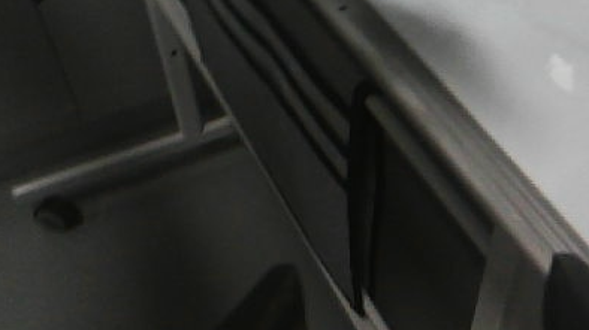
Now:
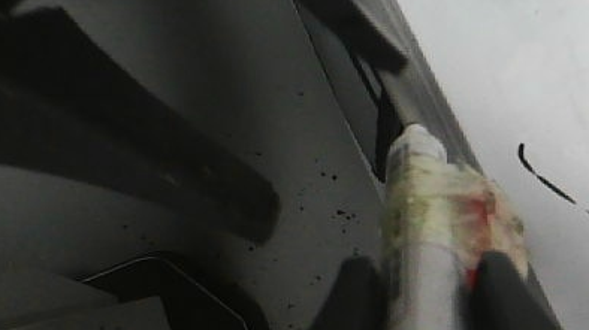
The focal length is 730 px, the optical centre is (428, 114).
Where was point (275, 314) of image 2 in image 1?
out of view
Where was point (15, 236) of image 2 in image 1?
out of view
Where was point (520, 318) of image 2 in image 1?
on the gripper
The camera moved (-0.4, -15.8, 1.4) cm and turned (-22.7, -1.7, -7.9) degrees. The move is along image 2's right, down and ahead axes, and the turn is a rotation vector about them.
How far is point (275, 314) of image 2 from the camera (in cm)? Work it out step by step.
In image 1: out of view, so can't triangulate
Estimated depth ~ 110.8 cm
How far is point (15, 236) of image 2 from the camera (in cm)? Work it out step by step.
In image 1: out of view, so can't triangulate
Estimated depth ~ 117.8 cm
